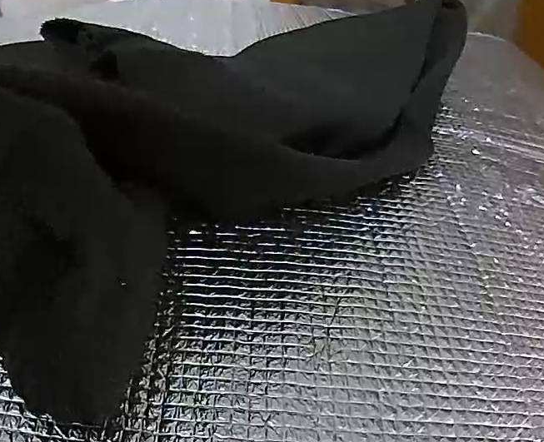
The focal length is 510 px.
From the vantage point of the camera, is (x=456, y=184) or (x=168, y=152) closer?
(x=168, y=152)

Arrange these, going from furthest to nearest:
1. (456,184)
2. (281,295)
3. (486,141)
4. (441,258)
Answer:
(486,141), (456,184), (441,258), (281,295)

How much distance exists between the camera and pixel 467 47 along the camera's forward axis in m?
0.54

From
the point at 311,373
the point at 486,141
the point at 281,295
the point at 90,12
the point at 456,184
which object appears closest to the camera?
the point at 311,373

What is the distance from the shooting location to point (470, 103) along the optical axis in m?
0.37

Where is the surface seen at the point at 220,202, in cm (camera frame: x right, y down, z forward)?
(-1.9, -0.7, 18.9)

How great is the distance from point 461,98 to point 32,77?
0.32 m

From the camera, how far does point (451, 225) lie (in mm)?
226

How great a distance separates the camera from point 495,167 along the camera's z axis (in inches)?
11.22

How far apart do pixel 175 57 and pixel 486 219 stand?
15.6cm

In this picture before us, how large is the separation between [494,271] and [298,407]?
11.4cm

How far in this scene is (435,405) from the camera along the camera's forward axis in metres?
0.15

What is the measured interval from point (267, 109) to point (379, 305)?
0.264 feet

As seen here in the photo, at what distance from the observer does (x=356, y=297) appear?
0.589 feet

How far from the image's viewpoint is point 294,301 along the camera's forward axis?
0.573ft

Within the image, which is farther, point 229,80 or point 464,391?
point 229,80

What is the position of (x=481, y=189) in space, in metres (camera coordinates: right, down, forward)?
(0.112, -0.023, 0.259)

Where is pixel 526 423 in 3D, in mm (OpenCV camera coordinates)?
(87, 56, 145)

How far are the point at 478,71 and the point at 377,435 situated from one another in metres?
0.42

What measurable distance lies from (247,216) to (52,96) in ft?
0.30

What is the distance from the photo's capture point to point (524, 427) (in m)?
0.14

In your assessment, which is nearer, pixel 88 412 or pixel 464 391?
pixel 88 412

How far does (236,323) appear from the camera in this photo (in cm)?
16.4
